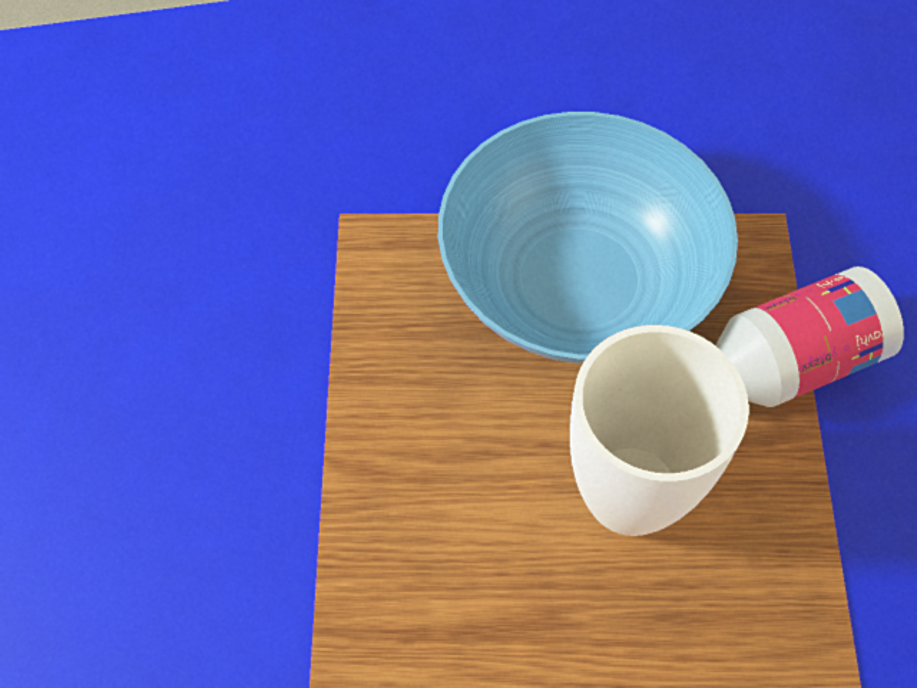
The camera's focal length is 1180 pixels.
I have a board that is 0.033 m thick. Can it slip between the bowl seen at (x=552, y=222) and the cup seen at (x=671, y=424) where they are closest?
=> No
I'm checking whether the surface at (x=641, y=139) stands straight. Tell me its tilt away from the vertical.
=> Approx. 19 deg
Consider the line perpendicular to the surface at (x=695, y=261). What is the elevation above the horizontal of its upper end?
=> Approx. 38 deg
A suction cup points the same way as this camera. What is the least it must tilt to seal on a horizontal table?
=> Approx. 29 deg
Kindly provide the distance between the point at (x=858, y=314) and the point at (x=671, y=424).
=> Approx. 0.138 m
